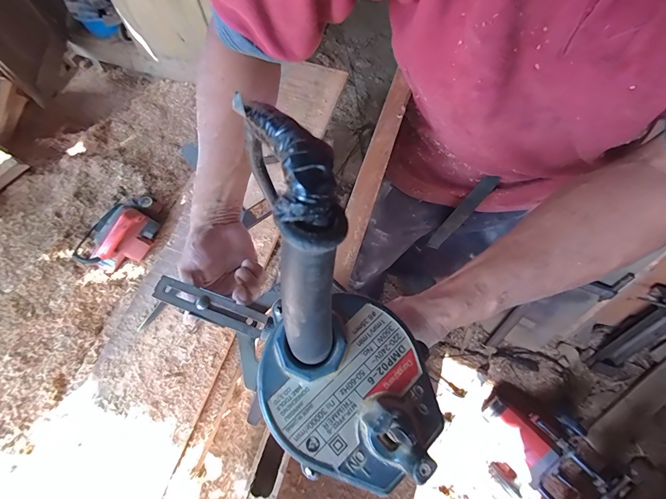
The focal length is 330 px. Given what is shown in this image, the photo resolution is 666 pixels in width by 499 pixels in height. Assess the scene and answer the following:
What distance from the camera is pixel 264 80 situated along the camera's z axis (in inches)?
14.47

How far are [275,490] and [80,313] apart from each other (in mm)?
971

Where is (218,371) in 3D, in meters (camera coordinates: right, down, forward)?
(-0.237, 0.250, 0.680)

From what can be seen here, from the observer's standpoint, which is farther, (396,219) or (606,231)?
(396,219)

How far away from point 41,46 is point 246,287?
1.658 m

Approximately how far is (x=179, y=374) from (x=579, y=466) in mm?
1160

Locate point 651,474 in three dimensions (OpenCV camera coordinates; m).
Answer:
(1.031, 0.728, 1.164)

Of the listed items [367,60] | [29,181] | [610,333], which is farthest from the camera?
[367,60]

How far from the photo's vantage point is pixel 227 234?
1.270 ft

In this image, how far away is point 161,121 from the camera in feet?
4.441

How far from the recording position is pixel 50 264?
943 mm

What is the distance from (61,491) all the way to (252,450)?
52.4 centimetres

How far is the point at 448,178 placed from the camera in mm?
516

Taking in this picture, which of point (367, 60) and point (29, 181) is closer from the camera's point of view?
point (29, 181)

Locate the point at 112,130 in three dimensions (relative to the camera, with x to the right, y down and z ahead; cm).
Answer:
(-91.4, -49.3, 131.6)

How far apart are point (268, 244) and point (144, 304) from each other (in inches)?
11.71

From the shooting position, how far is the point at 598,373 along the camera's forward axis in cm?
122.7

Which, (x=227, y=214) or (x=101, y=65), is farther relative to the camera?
(x=101, y=65)

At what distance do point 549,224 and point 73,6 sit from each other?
1887mm

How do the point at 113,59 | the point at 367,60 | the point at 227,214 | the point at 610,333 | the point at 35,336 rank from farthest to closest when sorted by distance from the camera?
the point at 367,60, the point at 113,59, the point at 610,333, the point at 35,336, the point at 227,214

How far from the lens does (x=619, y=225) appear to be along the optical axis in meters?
0.277

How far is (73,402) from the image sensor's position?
939 mm

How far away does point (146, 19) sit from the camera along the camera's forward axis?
1.071 m
